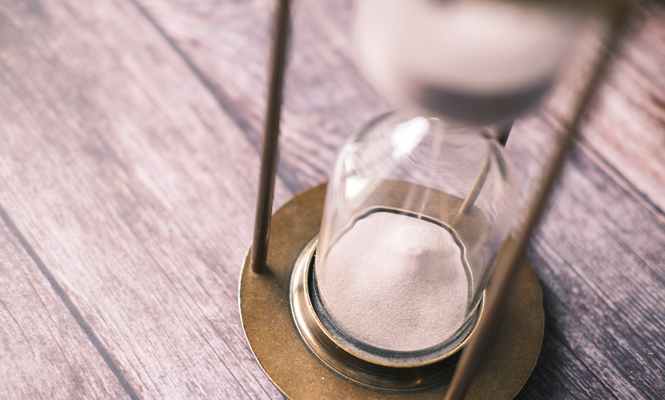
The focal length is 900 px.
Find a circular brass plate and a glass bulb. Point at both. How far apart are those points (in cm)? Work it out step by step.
Circular brass plate: at (330, 385), depth ≈ 23.3 cm
Glass bulb: at (412, 231), depth ≈ 25.3 cm
Gap in the image plane ≈ 4.6 cm
Depth gap = 25.3 − 23.3 = 2.0 cm
Straight-line distance = √(gap in the image plane² + depth gap²) = √(4.6² + 2.0²) = 5.0 cm
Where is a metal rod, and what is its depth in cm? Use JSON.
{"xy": [484, 170], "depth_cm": 24.9}
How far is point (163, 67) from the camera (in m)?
0.313
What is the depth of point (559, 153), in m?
0.171
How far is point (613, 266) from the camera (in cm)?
27.1
